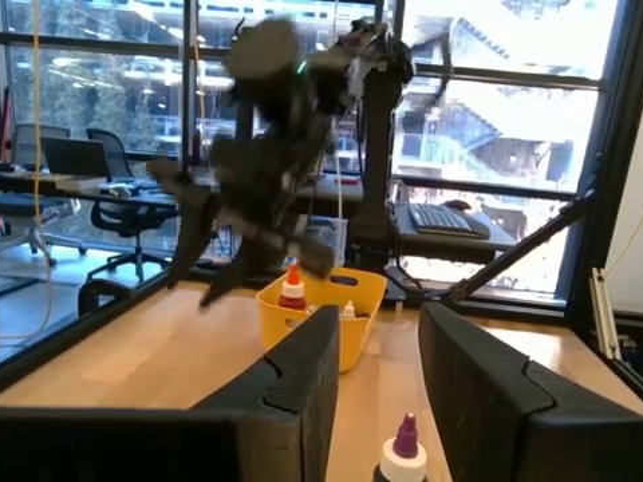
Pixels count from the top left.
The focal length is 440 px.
Operator: checking depth order, the surface at column 465, row 362 or the surface at column 4, row 209 nearer the camera? Return JSON.
Robot: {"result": "surface at column 465, row 362"}
Operator: So how far is the surface at column 16, row 372 from the surface at column 432, row 346 in cm? Round it. Return JSON.
Robot: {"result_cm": 51}
Operator: Seen from the camera, which is farther off, the surface at column 16, row 372 or the surface at column 432, row 346? Return JSON.
Robot: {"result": "surface at column 16, row 372"}
Operator: What's the z-distance of the surface at column 520, row 34 from the camera in cm? Round it. Return JSON.
Robot: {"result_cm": 272}
